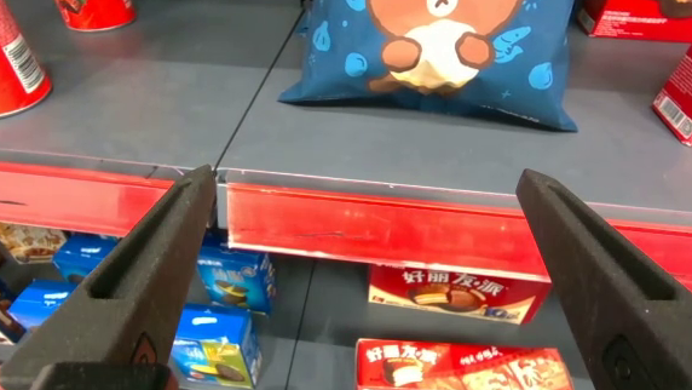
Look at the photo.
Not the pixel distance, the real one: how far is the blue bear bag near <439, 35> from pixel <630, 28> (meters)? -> Approximately 0.277 metres.
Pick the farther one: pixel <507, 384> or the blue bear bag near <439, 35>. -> Pixel <507, 384>.
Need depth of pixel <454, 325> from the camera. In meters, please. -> Approximately 0.641 metres.
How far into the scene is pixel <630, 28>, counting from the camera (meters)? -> Approximately 0.399 metres.
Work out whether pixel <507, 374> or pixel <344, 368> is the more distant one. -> Pixel <344, 368>.
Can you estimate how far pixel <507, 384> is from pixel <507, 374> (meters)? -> Approximately 0.012 metres.
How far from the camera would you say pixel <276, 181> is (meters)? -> Approximately 0.244 metres.
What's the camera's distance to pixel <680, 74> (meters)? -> Approximately 0.280 metres.
